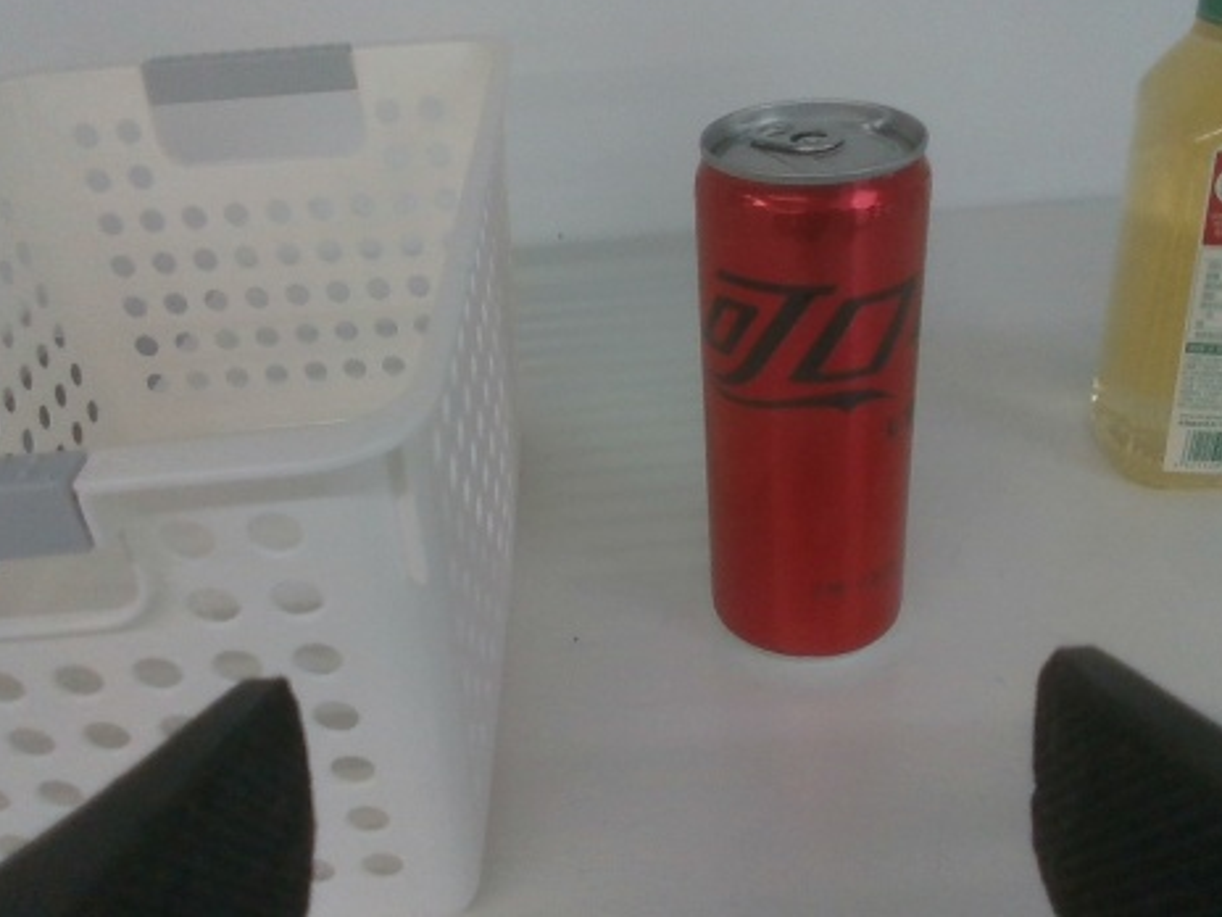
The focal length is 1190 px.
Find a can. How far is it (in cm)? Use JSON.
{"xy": [812, 175], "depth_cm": 25.7}
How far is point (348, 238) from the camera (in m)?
0.435
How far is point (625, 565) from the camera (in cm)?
39.0
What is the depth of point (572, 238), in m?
0.633
